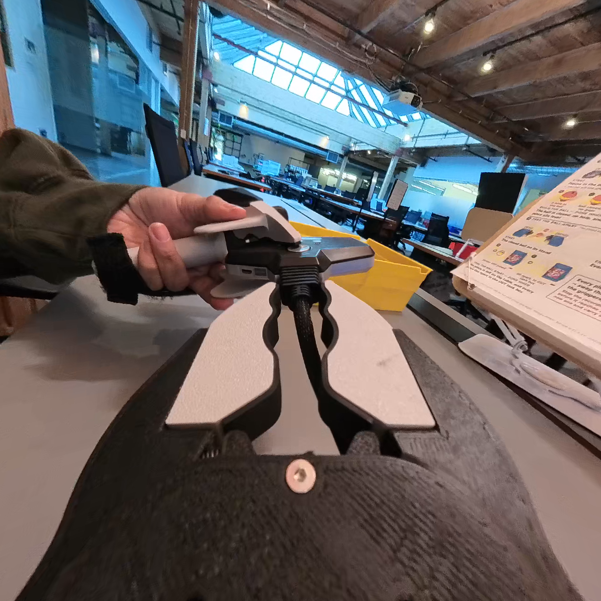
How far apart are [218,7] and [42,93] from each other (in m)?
2.830

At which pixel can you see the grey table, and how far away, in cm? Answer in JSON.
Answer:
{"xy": [65, 374], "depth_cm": 19.8}

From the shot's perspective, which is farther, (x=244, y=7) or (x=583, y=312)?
(x=244, y=7)

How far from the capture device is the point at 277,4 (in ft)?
12.791

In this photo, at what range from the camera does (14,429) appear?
0.511 ft

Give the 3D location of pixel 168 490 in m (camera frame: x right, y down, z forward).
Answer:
(-0.025, 0.036, 0.048)

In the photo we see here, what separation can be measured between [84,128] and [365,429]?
20.255 ft

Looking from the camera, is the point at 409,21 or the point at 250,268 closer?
the point at 250,268

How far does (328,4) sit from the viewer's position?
154.57 inches

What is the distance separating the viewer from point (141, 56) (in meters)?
4.767

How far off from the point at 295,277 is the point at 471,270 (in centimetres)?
43.7

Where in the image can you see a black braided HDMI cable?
(305, 328)

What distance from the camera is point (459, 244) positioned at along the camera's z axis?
197.5 cm

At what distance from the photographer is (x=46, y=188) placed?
21.3 centimetres

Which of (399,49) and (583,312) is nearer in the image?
(583,312)

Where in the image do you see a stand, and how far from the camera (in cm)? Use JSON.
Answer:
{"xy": [536, 286], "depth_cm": 36.0}

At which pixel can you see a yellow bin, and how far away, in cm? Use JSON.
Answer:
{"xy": [383, 276], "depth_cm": 45.0}

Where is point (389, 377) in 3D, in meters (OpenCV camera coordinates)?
(0.027, 0.023, 0.075)

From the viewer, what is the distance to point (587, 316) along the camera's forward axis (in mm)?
300

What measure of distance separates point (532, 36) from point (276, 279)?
5743 millimetres

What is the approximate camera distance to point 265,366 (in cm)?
7.9
